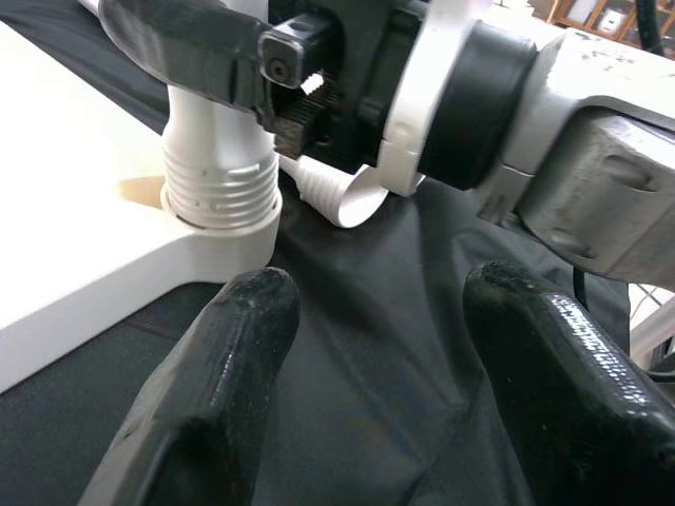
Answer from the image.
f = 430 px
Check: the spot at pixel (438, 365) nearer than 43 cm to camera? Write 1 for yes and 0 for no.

1

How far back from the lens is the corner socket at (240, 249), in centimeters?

Close to 21.0 cm.

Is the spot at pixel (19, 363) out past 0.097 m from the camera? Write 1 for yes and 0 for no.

1

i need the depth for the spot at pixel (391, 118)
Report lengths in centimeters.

About 10.6 cm from the camera.

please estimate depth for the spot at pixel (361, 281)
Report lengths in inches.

Depth: 9.9 in.

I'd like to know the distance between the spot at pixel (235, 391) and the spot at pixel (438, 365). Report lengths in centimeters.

approx 17.4 cm

